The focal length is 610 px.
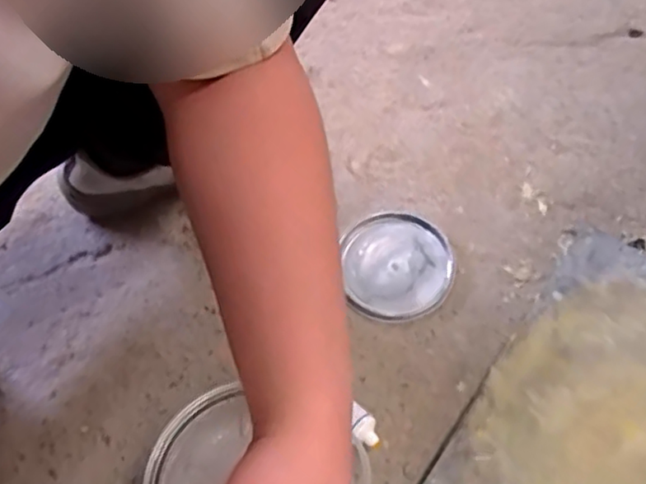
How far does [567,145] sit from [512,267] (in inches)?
8.77

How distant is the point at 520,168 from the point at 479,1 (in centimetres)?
34.7

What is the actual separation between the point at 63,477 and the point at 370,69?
0.655 metres

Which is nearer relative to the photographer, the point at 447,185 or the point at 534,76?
the point at 447,185

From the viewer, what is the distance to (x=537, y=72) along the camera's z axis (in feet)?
2.975

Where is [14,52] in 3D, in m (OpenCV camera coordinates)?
(-0.133, -0.082, 0.271)

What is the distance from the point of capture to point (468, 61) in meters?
0.917

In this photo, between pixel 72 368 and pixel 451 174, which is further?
pixel 451 174

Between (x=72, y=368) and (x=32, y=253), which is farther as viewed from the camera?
(x=32, y=253)

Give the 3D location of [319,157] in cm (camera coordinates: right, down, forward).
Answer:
(-0.2, -4.9, 35.0)

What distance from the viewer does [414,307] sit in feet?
2.269

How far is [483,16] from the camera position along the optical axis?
0.958 meters

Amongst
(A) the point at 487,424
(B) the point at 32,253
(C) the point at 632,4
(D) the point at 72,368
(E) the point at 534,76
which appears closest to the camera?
(A) the point at 487,424

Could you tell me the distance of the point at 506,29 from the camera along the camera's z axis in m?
0.950

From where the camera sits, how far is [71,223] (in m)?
0.781

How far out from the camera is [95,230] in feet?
2.537

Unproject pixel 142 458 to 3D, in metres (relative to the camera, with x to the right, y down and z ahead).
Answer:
(-0.183, 0.221, 0.632)

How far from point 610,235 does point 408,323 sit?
27.7 centimetres

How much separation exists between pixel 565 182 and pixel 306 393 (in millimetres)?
611

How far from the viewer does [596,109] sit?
2.799ft

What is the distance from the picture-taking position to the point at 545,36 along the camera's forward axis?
94.5cm

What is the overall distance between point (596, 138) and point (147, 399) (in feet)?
2.188

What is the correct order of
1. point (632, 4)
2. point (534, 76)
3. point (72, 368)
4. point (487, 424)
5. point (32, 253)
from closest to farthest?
point (487, 424), point (72, 368), point (32, 253), point (534, 76), point (632, 4)
